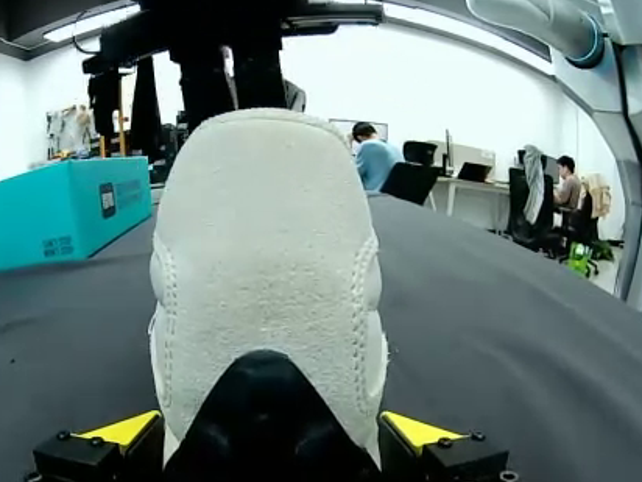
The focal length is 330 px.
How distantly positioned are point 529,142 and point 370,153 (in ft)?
9.255

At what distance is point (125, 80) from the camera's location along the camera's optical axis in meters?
2.013

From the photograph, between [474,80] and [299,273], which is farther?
[474,80]

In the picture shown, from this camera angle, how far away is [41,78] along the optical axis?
2370 millimetres

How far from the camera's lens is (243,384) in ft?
0.227

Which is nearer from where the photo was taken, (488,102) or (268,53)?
(268,53)

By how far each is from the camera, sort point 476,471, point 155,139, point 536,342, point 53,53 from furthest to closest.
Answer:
point 53,53, point 155,139, point 536,342, point 476,471

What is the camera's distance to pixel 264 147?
0.289 ft

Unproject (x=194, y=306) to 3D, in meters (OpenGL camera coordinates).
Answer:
(-0.031, -0.016, -0.076)

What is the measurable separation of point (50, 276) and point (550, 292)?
573 millimetres

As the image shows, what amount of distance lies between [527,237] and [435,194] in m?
1.052

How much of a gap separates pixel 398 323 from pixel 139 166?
24.14 inches

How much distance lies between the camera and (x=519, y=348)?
19.0cm

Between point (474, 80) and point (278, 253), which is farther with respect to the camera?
point (474, 80)

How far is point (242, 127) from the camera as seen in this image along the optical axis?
89mm

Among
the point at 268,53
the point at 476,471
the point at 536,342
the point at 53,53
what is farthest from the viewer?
the point at 53,53

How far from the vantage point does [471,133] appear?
348.8 centimetres

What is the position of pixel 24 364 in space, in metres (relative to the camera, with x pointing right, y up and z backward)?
(-0.194, -0.074, -0.139)

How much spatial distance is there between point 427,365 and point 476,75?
166.34 inches

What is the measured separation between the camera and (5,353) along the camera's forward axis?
0.144m

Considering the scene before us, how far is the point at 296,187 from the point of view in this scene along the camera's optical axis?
0.088 metres

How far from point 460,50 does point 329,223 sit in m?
4.266

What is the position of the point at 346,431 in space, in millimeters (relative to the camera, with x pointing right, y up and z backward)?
(8, -48, -74)
